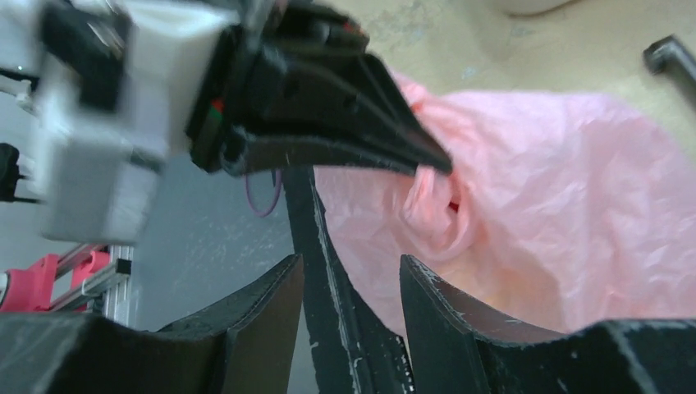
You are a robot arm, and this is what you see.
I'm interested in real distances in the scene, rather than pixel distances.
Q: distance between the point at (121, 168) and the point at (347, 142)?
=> approximately 9.6 centimetres
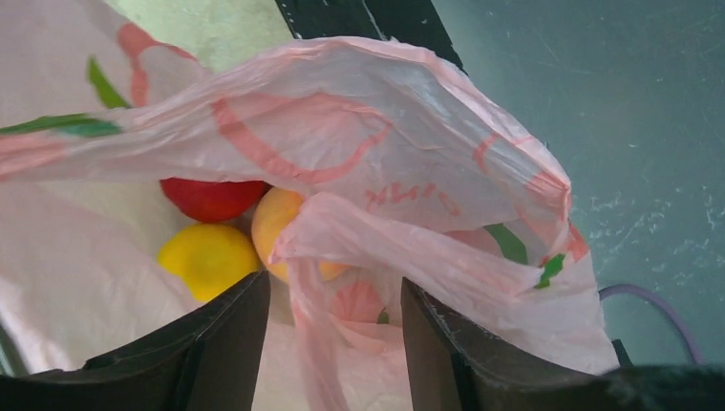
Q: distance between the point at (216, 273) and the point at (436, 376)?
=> approximately 22.5 centimetres
